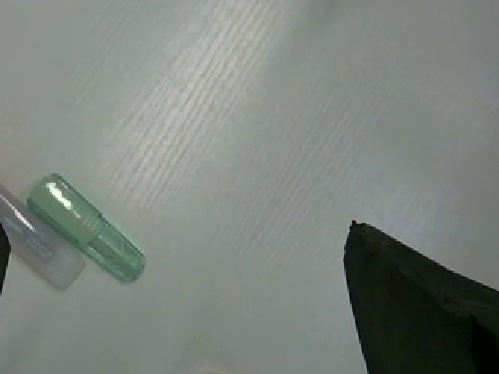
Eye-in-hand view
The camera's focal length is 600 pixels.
**Is a left pan the correct fix for the orange-tipped highlighter at (50, 255) being off-centre?**
yes

**If this photo were flipped left to right, which half would the orange-tipped highlighter at (50, 255) appear in, left or right?**
right

